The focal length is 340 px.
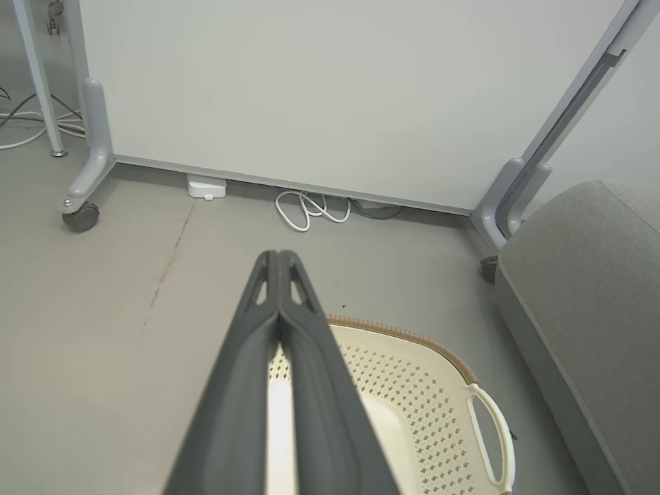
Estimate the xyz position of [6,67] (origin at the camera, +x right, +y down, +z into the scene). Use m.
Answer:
(-1.193, -0.669, 1.042)

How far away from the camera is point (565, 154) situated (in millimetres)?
838

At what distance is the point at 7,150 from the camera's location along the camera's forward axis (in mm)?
728

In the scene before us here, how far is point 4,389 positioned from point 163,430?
0.747 ft

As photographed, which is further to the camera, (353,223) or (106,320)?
(353,223)

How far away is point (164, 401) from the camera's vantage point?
0.454m

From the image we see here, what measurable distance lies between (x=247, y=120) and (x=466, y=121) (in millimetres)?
472

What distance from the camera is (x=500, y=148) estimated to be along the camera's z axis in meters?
0.808

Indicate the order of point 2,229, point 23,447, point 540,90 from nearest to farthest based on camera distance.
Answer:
point 23,447
point 2,229
point 540,90

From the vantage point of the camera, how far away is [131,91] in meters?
0.618

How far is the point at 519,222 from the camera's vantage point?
947 mm

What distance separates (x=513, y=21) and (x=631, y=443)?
2.209 ft

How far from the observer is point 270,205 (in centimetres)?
84.4

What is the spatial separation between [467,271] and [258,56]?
2.217ft

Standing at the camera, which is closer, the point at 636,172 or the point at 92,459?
the point at 92,459

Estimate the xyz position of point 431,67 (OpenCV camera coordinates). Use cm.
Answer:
(19.6, -35.0, 66.4)

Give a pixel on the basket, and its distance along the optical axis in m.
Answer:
(405, 337), 0.462 m

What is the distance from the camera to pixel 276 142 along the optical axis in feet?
2.404
